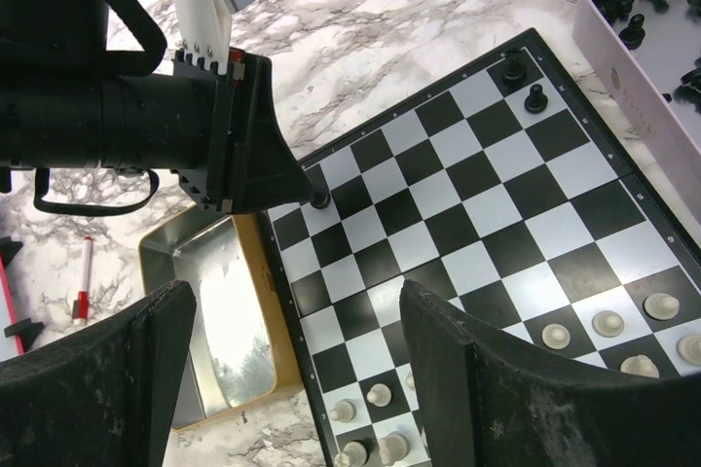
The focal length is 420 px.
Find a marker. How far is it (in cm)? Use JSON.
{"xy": [85, 301], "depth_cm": 51.2}
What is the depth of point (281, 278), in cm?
37.9
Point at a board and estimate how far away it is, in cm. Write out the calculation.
Location: (498, 204)
Opposite edges: (285, 315), (650, 187)
Apparent size = √((650 − 285)² + (315 − 187)²) = 387 px
Actual size ≈ 27.9 cm
Distance = focal length × actual size ÷ apparent size = 420 × 27.9 ÷ 387 = 30.3 cm
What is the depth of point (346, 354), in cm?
33.4
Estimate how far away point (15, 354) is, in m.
0.515
